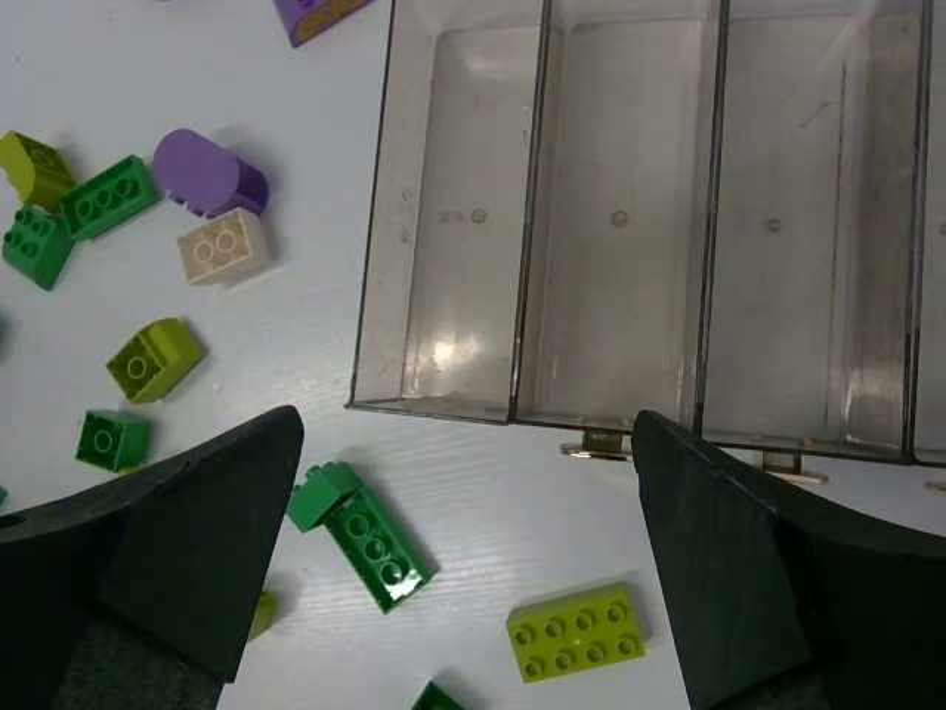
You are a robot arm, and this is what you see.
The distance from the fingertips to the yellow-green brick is 8 in.
